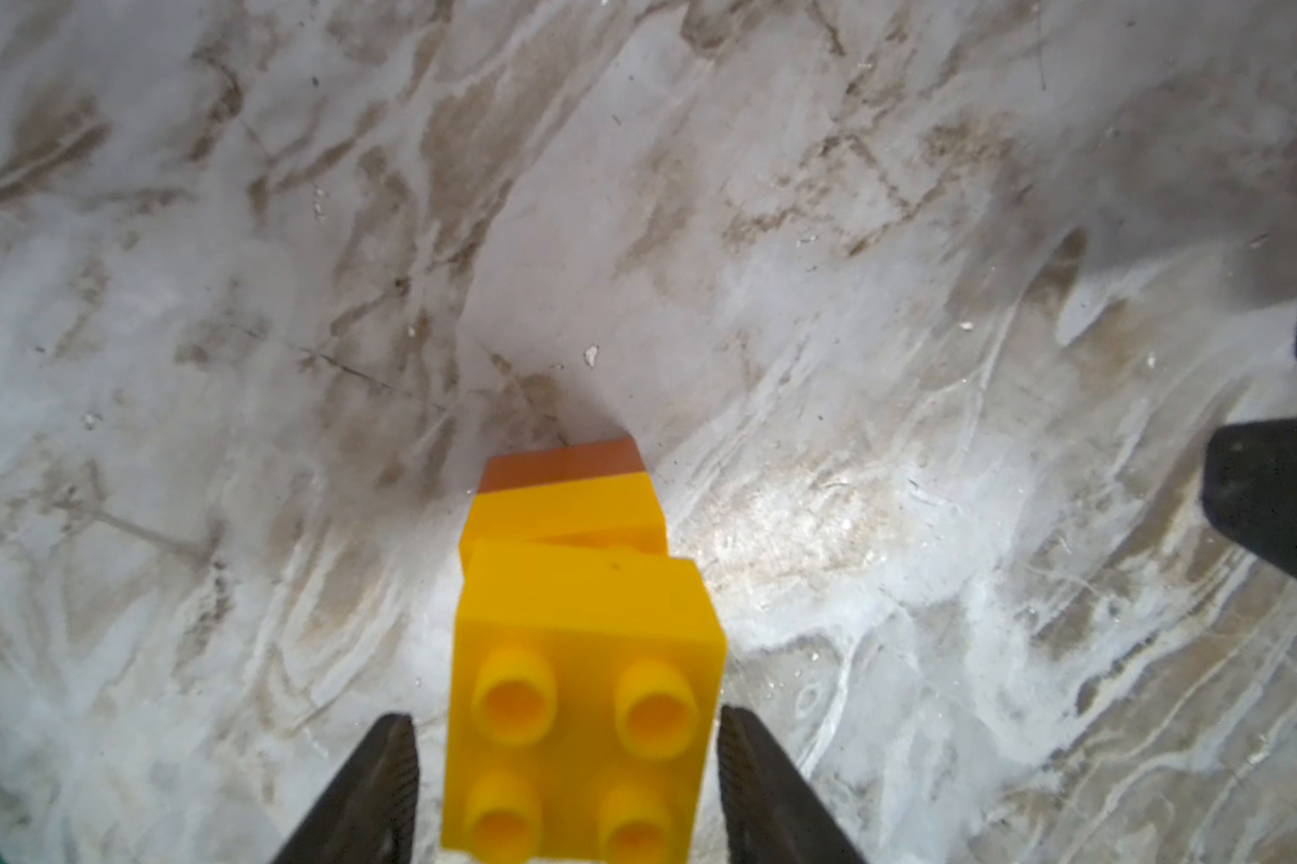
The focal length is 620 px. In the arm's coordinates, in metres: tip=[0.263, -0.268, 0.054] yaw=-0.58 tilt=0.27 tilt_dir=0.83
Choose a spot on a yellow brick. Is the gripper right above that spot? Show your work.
Yellow brick: pixel (591, 635)
Spot straight below the gripper: (571, 743)
Error right in the image ≈ 0.001 m
Error up in the image ≈ 0.029 m
Image right, in the arm's axes = (cos(yaw), sin(yaw)) = (cos(-0.58), sin(-0.58)) = (0.836, -0.548)
Image up, in the arm's axes = (-sin(yaw), cos(yaw)) = (0.548, 0.836)
Move = error right × image right + error up × image up = 0.001 × (0.836, -0.548) + 0.029 × (0.548, 0.836) = (0.017, 0.024) m
Target = tip + move = (0.263, -0.268) + (0.017, 0.024) = (0.280, -0.244) m
Length of the move = √(0.017² + 0.024²) = 0.029 m
Lined up (within 0.02 m)? 0.029 ≥ 0.02, so no
